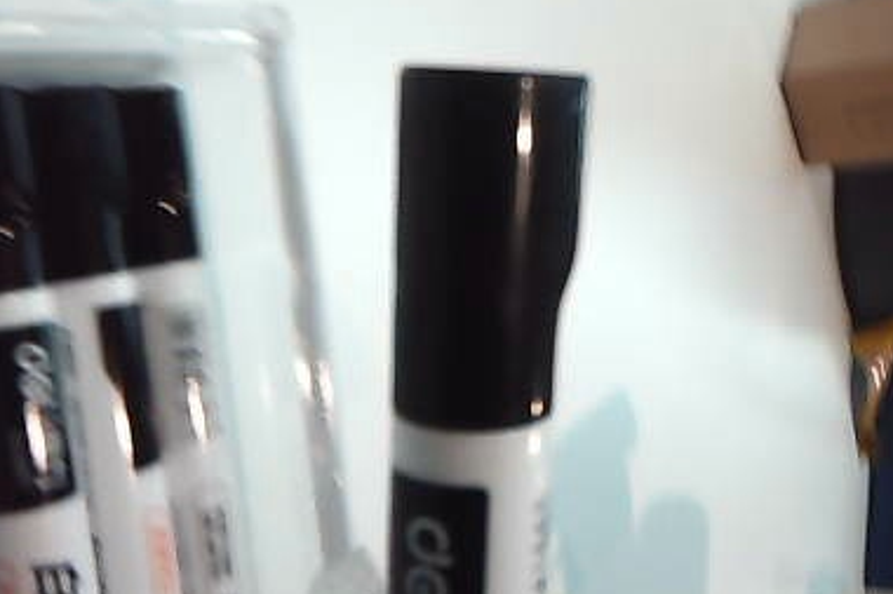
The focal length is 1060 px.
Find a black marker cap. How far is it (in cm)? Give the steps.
Position in the image: (459, 325)
Endpoints: (475, 427), (494, 73)
Apparent size = sqrt((494 - 475)^2 + (427 - 73)^2) = 355 px
Real size ≈ 2.6 cm
Distance from the camera = focal length * real size / apparent size = 1060 * 2.6 / 355 = 7.8 cm
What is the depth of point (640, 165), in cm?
40.0
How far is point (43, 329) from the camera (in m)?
0.165
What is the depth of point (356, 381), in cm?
25.1
